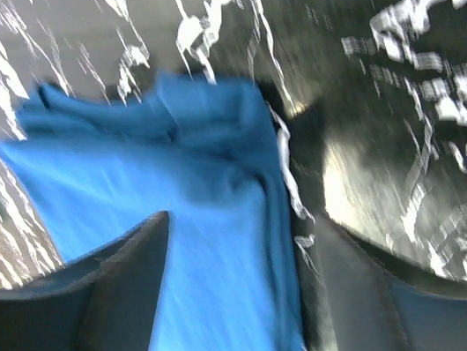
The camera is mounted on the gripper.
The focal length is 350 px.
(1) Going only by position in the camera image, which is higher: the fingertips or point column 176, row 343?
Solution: The fingertips
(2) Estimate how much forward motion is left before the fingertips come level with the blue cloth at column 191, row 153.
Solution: Approximately 0.06 meters
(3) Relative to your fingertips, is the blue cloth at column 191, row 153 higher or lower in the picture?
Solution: Higher
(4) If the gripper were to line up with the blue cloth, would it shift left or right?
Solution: Left
